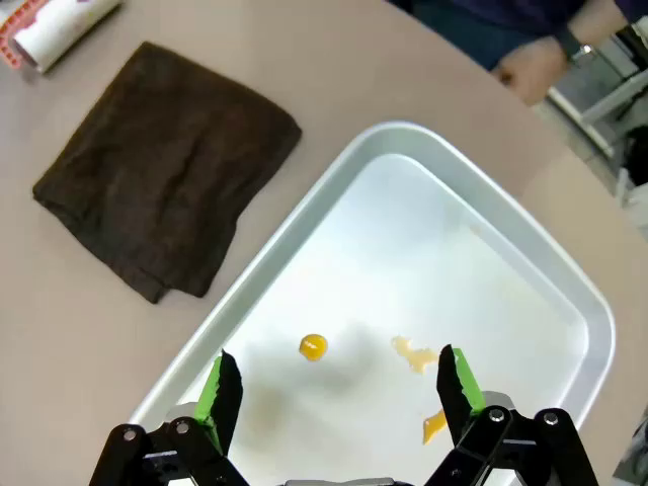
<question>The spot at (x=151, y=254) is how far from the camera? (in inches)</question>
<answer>9.1in</answer>
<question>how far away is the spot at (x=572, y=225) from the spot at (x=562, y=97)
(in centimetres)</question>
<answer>121.3cm</answer>
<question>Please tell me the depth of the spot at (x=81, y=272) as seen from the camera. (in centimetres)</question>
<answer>23.3cm</answer>
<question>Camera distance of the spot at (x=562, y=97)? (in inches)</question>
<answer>44.6in</answer>
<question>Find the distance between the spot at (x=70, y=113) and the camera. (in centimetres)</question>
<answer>25.1cm</answer>
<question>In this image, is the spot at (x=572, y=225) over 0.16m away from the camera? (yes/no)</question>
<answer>yes</answer>
